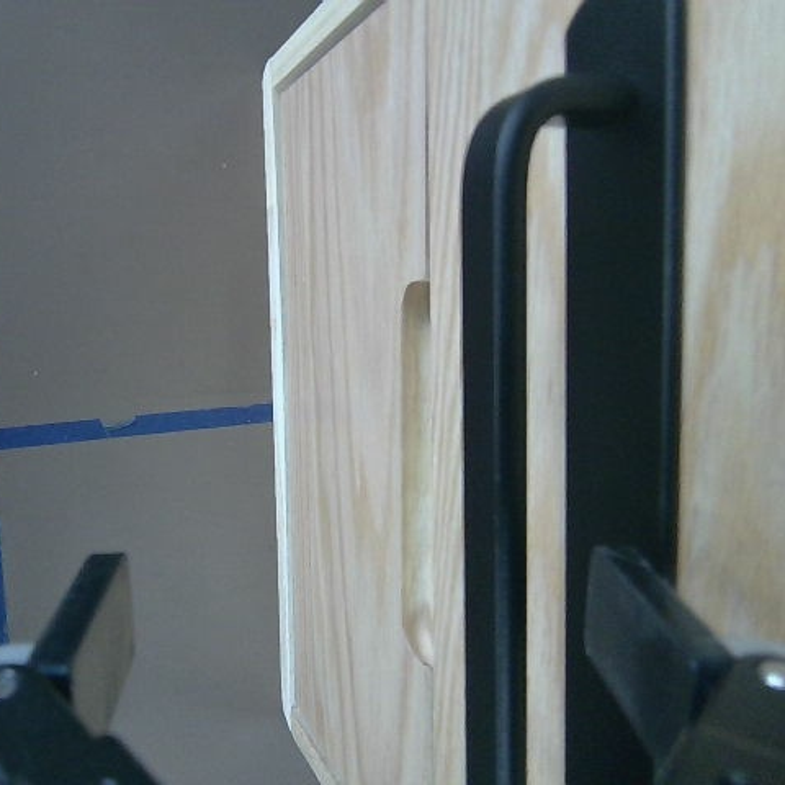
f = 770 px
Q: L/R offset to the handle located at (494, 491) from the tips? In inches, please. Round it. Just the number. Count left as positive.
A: -1
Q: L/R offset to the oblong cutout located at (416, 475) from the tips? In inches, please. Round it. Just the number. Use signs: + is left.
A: -1
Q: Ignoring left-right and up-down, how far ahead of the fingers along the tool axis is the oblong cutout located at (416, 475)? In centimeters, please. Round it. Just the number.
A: 9
